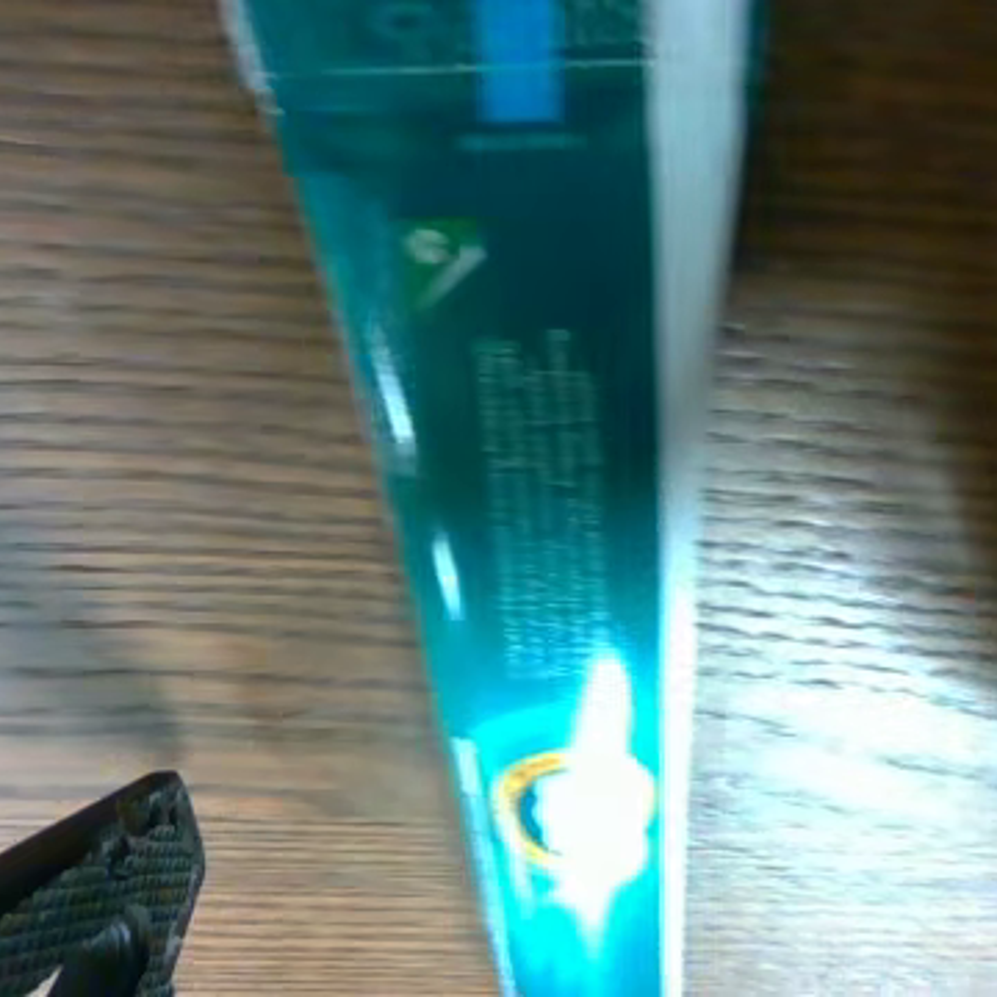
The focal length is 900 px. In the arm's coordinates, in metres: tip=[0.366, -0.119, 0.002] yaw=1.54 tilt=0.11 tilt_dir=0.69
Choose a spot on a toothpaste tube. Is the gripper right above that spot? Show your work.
Toothpaste tube: pixel (510, 134)
Where the gripper would land: (627, 826)
Error right in the image ≈ -0.007 m
Error up in the image ≈ 0.068 m
Image right, in the arm's axes = (cos(yaw), sin(yaw)) = (cos(1.54), sin(1.54)) = (0.031, 1.000)
Image up, in the arm's axes = (-sin(yaw), cos(yaw)) = (-1.000, 0.031)
Move = error right × image right + error up × image up = -0.007 × (0.031, 1.000) + 0.068 × (-1.000, 0.031) = (-0.068, -0.005) m
Target = tip + move = (0.366, -0.119) + (-0.068, -0.005) = (0.298, -0.124) m
Length of the move = √((-0.068)² + (-0.005)²) = 0.068 m
Lined up (within 0.02 m)? 0.068 ≥ 0.02, so no
